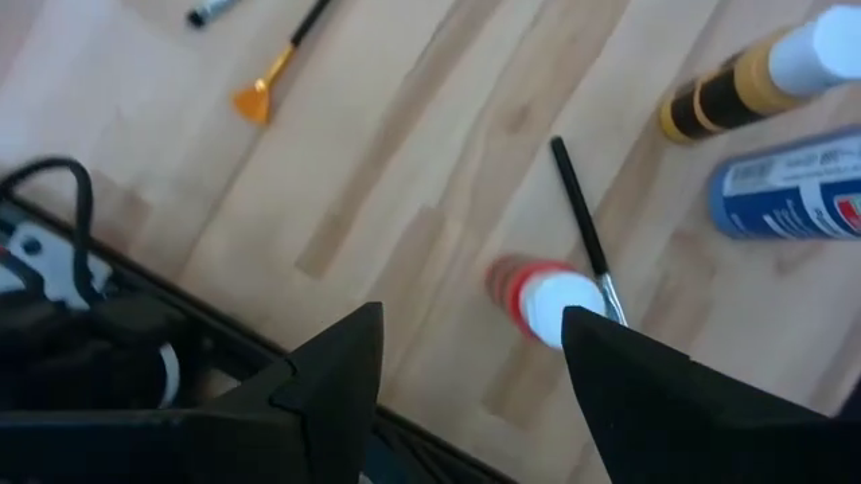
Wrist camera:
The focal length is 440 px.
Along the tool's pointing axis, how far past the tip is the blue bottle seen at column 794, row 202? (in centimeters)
9.0 cm
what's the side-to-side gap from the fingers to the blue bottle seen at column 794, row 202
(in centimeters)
14.9 cm right
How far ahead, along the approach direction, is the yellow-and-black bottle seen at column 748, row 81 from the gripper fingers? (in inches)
3.8 in
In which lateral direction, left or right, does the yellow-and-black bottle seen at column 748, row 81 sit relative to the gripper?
Right
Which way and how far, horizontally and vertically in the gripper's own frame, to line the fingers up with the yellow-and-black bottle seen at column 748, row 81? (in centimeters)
12.1 cm right and 5.9 cm up
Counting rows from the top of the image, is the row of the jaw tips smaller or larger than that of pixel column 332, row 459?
Smaller
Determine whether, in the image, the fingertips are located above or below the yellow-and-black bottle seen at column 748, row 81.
Below
